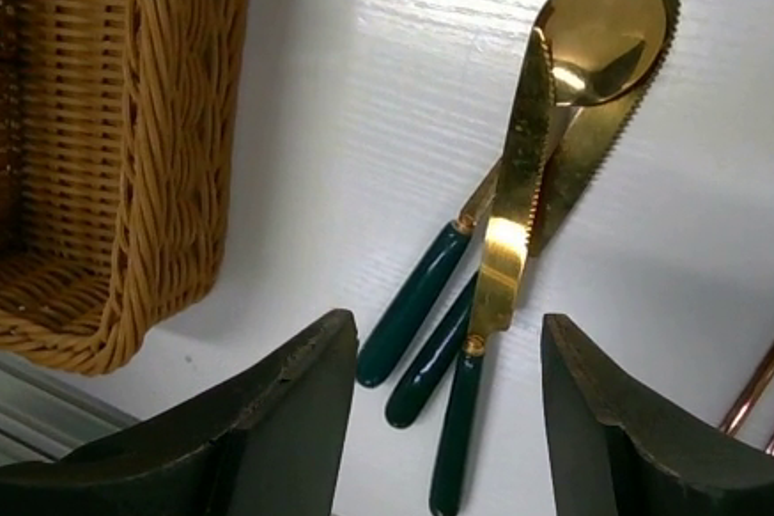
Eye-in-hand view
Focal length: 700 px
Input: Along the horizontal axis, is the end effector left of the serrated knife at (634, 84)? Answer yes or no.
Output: yes
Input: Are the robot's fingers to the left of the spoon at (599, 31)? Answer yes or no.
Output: yes
